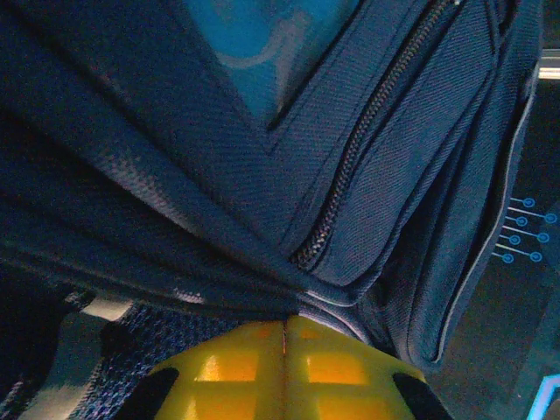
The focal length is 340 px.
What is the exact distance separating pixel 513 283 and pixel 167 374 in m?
0.743

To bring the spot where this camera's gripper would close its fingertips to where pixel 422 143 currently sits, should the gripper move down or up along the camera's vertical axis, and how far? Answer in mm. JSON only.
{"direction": "up", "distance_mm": 57}

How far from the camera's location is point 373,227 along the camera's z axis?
0.119 m

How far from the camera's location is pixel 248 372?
65 mm

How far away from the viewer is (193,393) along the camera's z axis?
0.190 ft

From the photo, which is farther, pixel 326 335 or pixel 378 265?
pixel 378 265

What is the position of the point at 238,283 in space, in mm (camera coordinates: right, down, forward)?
(-10, 18, 80)

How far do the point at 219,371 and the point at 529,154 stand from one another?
766 millimetres

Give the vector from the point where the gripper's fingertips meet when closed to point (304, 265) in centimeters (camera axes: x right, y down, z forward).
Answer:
(0.6, -1.8, 0.8)

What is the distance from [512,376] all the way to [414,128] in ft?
2.360

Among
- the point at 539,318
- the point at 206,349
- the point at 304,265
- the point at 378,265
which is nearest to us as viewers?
the point at 206,349

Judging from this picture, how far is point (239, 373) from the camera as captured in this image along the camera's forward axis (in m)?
0.066

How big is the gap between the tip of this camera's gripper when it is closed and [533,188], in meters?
0.722

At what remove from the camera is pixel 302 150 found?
0.297 feet

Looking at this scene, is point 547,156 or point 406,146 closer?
point 406,146

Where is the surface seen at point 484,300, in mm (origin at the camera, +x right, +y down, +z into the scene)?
(400, 178, 660)

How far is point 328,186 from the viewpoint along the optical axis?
4.07 inches

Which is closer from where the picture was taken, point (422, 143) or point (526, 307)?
point (422, 143)

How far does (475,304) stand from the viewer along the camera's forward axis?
66.8 centimetres

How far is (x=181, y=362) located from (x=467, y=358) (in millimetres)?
764

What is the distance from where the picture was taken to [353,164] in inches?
4.12

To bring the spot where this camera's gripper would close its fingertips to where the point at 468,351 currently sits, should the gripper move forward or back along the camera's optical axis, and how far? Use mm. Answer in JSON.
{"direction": "forward", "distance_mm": 574}

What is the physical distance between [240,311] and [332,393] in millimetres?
30

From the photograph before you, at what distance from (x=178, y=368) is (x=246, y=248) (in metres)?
0.029

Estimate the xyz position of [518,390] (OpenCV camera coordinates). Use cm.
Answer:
(43.4, 33.0, 61.3)

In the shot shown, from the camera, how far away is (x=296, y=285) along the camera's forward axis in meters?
0.093

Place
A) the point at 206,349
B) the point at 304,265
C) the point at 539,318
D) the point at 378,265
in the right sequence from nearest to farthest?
1. the point at 206,349
2. the point at 304,265
3. the point at 378,265
4. the point at 539,318
